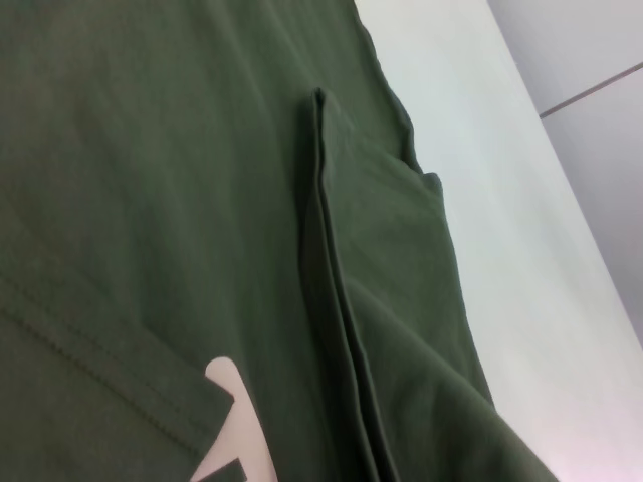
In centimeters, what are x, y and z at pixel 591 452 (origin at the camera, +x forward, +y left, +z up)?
(37.8, -16.9, -12.7)

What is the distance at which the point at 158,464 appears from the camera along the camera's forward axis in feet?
0.504

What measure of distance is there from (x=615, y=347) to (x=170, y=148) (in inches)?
16.85

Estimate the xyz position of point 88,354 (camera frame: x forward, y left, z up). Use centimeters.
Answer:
(15.2, 5.6, -2.7)

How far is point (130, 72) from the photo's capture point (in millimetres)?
199

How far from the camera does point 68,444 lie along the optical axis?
140mm

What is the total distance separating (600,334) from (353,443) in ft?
1.113

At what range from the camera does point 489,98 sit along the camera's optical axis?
1.615ft

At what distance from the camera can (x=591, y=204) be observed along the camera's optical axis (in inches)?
23.70

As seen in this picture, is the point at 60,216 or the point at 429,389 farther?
the point at 429,389

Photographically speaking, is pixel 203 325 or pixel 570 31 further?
pixel 570 31

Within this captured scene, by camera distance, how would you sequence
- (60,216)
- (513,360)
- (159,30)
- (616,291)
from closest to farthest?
1. (60,216)
2. (159,30)
3. (513,360)
4. (616,291)

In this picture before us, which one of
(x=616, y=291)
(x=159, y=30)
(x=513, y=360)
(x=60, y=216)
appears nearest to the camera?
(x=60, y=216)

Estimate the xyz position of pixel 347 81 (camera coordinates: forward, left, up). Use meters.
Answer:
(0.300, -0.016, 0.080)

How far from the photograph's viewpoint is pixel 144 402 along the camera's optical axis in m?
0.158

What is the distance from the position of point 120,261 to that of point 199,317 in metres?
0.029

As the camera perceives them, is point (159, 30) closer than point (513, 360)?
Yes

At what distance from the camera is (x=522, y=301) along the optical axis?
386mm

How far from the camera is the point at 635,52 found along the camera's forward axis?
562 mm

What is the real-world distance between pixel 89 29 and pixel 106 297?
0.088 metres

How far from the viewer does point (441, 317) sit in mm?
278

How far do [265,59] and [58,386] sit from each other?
0.155 m
